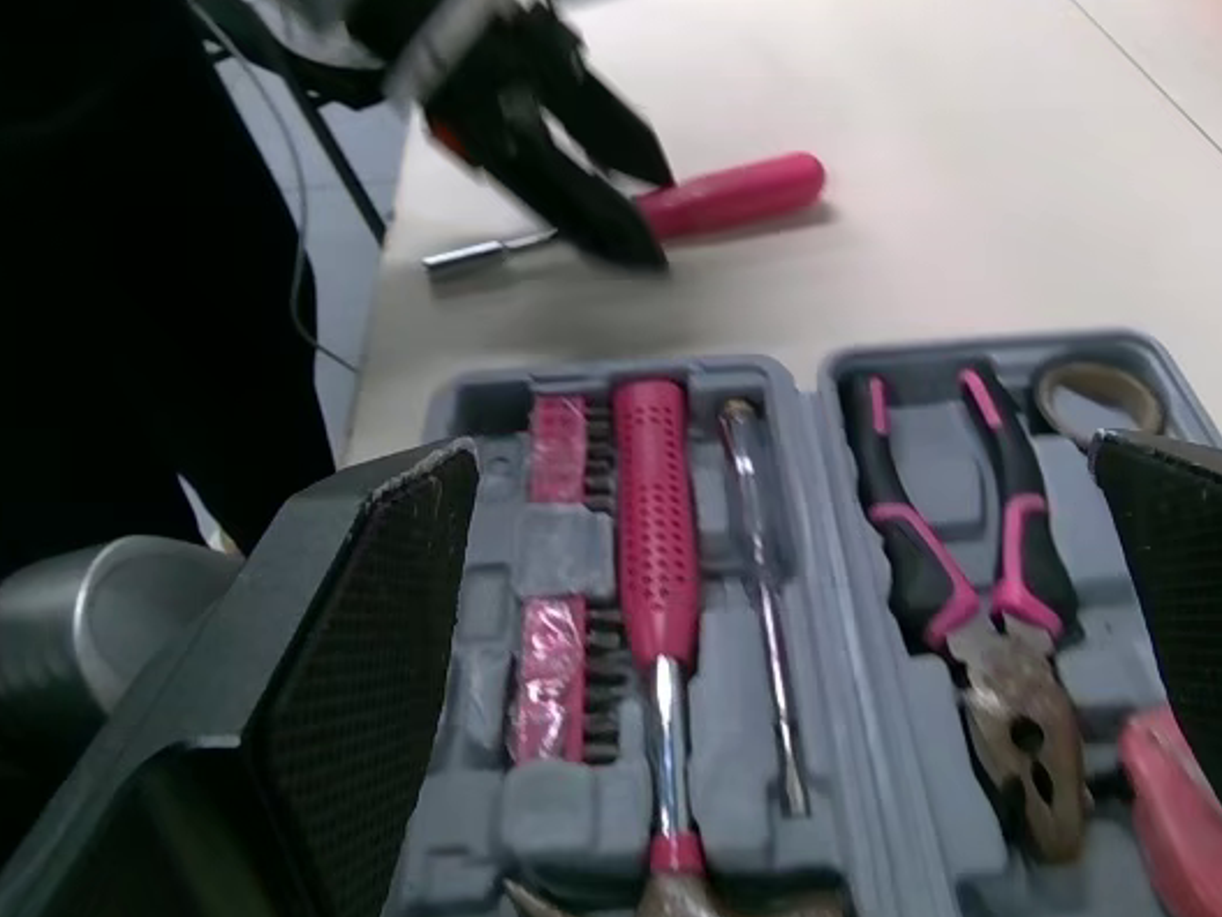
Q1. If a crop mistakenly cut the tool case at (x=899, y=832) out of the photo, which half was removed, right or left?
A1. right

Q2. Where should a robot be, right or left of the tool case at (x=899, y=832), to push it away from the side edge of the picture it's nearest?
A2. right

